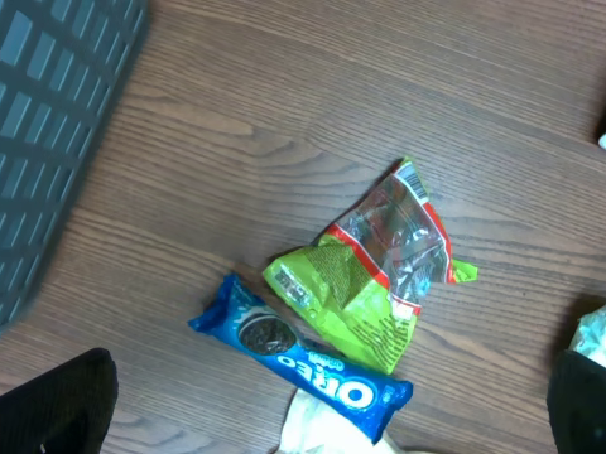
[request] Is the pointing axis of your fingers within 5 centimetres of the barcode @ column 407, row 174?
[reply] No
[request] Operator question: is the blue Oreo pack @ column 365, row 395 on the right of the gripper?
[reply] Yes
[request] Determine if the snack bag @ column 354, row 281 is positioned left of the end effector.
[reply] No
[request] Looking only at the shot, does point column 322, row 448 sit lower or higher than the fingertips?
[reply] Lower
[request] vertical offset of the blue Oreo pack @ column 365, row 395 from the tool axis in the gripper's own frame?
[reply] 20.4 centimetres down
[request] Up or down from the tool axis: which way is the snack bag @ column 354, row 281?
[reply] Down
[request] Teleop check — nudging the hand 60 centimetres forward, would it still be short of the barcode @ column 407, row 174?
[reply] No
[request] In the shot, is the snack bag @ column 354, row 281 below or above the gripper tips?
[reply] Above
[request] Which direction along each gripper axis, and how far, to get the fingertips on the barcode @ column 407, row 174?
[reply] 7.0 centimetres right, 4.3 centimetres down, 27.1 centimetres forward
